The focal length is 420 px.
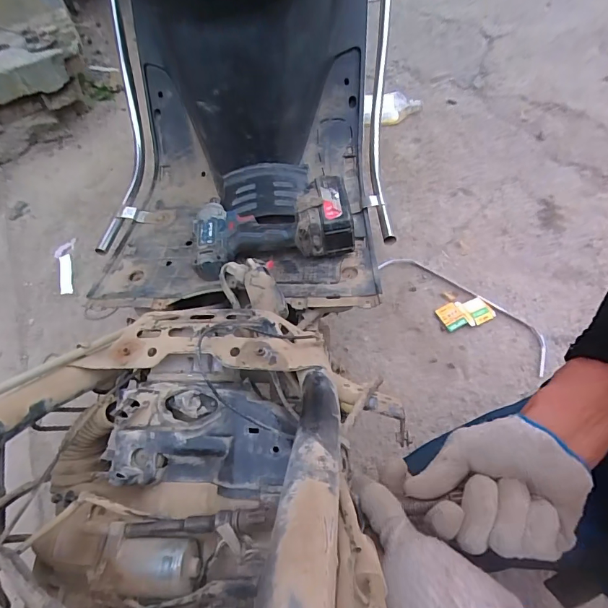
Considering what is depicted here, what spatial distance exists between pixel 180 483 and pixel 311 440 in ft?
0.775

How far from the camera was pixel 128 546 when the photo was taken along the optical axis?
0.408m

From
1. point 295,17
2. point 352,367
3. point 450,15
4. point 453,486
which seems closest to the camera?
point 453,486

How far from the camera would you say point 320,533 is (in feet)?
0.744

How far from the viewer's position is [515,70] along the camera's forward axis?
1332mm

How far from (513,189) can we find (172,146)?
84.7 centimetres

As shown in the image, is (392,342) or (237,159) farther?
(392,342)

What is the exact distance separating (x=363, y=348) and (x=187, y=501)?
1.670 feet

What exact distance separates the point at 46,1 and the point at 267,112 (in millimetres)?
867

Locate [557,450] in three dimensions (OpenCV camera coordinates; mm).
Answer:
(202, 116, 331)

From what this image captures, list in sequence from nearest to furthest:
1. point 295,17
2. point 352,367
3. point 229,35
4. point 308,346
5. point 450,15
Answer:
point 308,346
point 229,35
point 295,17
point 352,367
point 450,15

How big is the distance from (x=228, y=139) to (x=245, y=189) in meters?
0.082

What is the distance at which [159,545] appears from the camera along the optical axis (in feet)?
1.357

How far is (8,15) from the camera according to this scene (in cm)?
105.6

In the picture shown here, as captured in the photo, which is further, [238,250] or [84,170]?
[84,170]

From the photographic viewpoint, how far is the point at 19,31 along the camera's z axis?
42.21 inches

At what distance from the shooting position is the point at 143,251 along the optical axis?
26.57 inches

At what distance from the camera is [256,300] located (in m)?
0.552

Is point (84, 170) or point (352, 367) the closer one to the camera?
point (352, 367)

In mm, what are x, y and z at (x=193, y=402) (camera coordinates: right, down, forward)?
(-124, 111, 468)

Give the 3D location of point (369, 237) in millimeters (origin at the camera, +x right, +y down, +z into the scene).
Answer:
(103, -106, 657)

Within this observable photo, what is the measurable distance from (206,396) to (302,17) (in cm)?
62.1

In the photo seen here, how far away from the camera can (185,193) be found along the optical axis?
0.739 m
